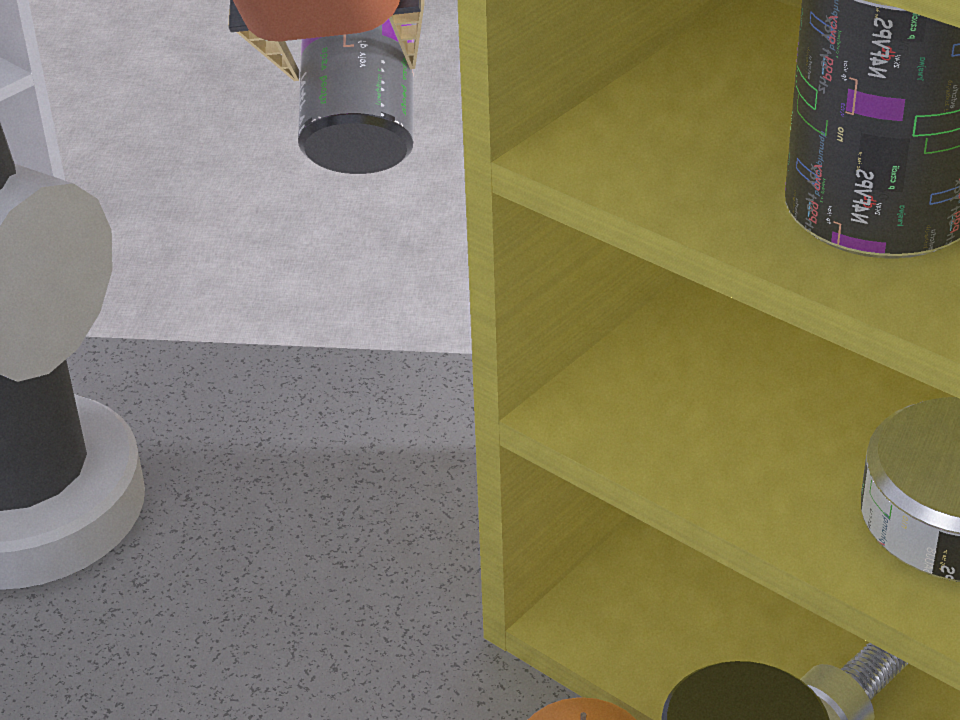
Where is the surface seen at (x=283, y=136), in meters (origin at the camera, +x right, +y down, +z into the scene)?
(-0.270, -0.307, 2.502)

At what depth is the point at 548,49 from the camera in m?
0.744

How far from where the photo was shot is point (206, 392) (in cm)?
109.6

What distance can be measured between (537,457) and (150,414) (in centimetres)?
33.9

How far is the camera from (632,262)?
869 millimetres

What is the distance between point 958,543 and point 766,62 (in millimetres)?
227

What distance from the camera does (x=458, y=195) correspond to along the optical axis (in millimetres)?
2374

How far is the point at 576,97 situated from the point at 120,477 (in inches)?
14.27

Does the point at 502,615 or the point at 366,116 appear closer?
the point at 502,615

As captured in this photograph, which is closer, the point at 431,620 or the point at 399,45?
the point at 431,620

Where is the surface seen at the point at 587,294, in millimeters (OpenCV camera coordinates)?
(50, -31, 848)

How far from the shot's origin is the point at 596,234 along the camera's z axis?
72.4 centimetres

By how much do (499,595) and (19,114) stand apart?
56.08 inches

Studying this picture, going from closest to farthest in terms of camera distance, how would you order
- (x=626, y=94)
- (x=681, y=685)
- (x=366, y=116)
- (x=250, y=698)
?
(x=681, y=685) → (x=626, y=94) → (x=250, y=698) → (x=366, y=116)

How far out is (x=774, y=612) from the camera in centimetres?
92.2

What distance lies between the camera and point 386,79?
115.4cm

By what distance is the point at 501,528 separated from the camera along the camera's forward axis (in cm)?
87.3
